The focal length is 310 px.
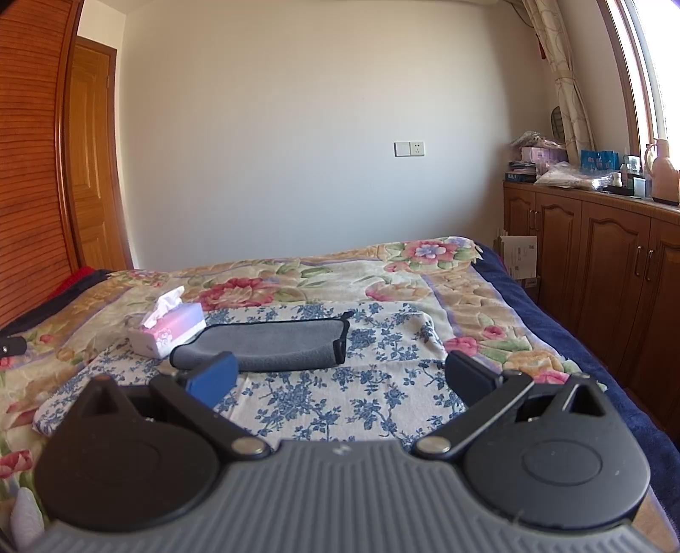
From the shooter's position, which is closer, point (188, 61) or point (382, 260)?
point (382, 260)

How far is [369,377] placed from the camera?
1.403 feet

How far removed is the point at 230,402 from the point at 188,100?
1963 mm

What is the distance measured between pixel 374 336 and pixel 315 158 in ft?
4.727

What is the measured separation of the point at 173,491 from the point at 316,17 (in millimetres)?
2154

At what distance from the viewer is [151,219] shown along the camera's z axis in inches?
73.16

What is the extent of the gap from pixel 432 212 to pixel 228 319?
4.779 ft

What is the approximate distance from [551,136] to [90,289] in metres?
2.563

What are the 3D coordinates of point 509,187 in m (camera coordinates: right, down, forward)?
(1.002, -0.547, 1.635)

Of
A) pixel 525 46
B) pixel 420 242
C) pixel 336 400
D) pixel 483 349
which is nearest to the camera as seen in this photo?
pixel 336 400

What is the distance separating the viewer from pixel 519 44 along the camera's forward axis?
54.73 inches

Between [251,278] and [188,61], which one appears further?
[188,61]

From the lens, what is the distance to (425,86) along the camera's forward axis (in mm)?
1559

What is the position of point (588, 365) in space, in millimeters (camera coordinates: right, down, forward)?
(435, 152, 414)

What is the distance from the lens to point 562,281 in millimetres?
1188

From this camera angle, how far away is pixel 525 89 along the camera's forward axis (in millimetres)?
1493

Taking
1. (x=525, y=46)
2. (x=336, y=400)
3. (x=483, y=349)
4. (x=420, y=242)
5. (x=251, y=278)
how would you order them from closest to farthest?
(x=336, y=400) < (x=483, y=349) < (x=251, y=278) < (x=420, y=242) < (x=525, y=46)

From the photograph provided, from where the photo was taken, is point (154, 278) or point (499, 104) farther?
point (499, 104)

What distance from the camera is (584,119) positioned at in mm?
1124

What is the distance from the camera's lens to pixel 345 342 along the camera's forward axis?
525 millimetres

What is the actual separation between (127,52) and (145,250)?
1557 millimetres

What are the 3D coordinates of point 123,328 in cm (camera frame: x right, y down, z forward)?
(-59.7, 13.5, 70.4)

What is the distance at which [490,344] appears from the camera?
0.515 metres
